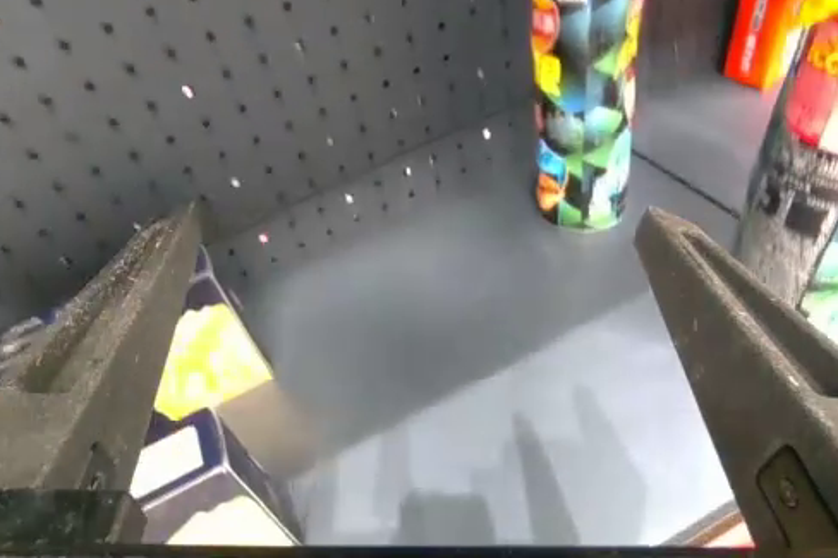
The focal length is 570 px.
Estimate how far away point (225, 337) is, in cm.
33.9
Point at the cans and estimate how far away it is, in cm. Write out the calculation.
Location: (586, 86)
Opposite edges: (536, 84), (636, 84)
Apparent size = 636 - 536 = 100 px
True size ≈ 5.9 cm
Depth = focal length × true size / apparent size = 570 × 5.9 / 100 = 33.6 cm
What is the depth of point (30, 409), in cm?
7.2
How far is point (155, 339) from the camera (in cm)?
9.9
